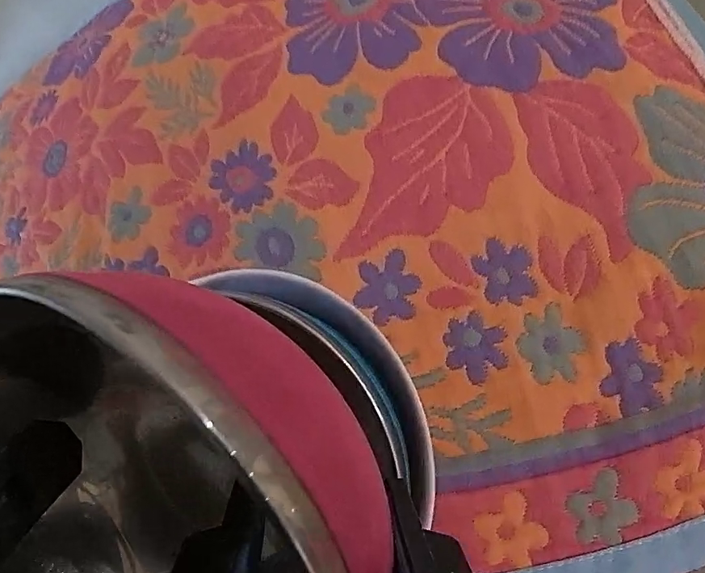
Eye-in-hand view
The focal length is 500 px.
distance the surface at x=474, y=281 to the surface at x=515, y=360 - 0.04 m
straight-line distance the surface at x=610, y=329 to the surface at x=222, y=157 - 0.21 m
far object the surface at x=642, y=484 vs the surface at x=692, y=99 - the surface at x=692, y=99
